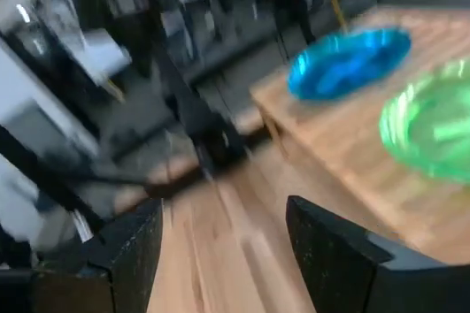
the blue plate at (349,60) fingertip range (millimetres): 403
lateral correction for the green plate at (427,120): right
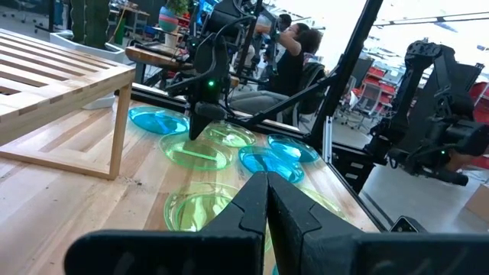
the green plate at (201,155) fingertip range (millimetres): 432
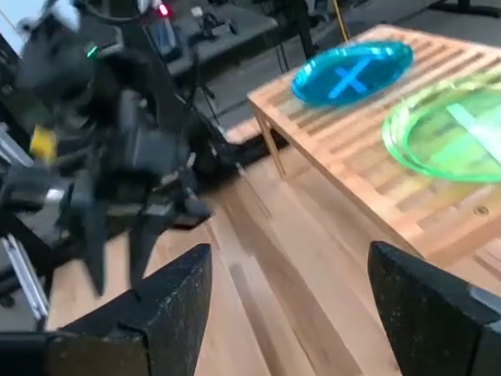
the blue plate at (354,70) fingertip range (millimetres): 437
